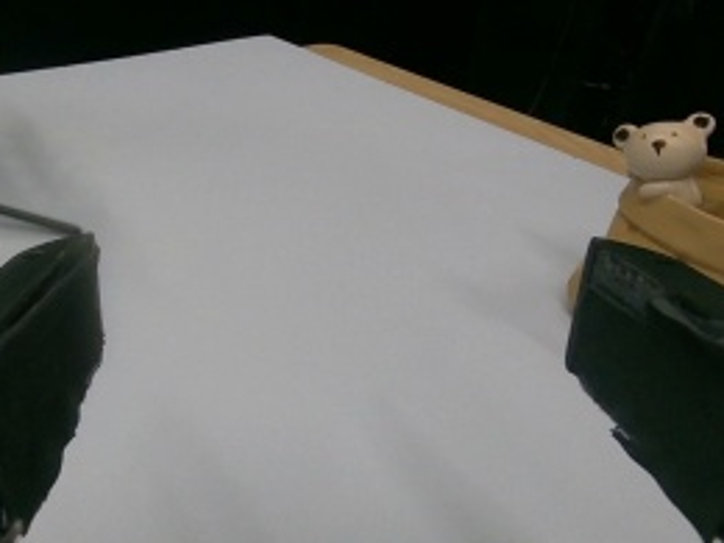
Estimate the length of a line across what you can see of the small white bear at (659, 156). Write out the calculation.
True size ≈ 2.9 cm
Opposite edges: (653, 195), (665, 123)
Size in the image = √((665 − 653)² + (195 − 123)²) = 73 px
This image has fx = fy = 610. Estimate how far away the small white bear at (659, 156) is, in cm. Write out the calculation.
Depth = focal length × true size ÷ size in the image = 610 × 2.9 ÷ 73 = 24.2 cm
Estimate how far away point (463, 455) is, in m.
0.227
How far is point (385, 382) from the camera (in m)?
0.257
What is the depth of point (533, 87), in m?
1.532
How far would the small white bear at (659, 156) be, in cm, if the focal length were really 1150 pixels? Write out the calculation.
Depth = focal length × true size ÷ size in the image = 1150 × 2.9 ÷ 73 = 45.7 cm
